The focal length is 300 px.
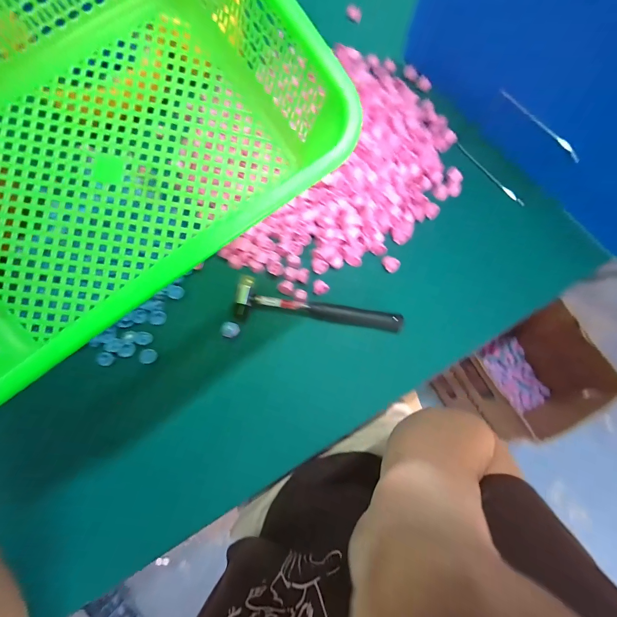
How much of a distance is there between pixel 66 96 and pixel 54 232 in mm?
121

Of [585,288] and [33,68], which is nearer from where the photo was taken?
[33,68]

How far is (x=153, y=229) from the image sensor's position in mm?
272

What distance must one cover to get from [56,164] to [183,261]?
171 mm

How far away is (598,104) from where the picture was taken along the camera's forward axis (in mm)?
711

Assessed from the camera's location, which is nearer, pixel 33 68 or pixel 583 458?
pixel 33 68

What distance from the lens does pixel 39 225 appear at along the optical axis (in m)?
0.26

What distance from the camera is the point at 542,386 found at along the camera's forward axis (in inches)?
38.49

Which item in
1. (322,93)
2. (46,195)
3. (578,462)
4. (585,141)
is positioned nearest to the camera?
(322,93)

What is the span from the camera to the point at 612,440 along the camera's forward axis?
110.3 centimetres

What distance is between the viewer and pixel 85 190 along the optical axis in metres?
0.27

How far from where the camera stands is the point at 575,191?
0.76m

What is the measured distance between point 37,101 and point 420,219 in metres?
0.47

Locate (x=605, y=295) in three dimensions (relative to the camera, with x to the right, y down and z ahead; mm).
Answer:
(1063, -45, 1080)

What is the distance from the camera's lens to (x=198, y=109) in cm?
28.2

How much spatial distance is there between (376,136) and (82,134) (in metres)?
0.38

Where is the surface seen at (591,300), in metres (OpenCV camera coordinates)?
(1.067, -0.032, 1.142)

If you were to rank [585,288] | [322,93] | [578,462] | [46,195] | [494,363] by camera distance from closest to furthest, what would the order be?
[322,93], [46,195], [494,363], [585,288], [578,462]

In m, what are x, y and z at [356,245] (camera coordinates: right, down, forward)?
(0.072, -0.095, 0.456)

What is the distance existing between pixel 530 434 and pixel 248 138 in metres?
0.86

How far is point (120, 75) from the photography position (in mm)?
270

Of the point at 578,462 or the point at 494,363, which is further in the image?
the point at 578,462

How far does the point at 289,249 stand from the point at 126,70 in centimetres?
26.1
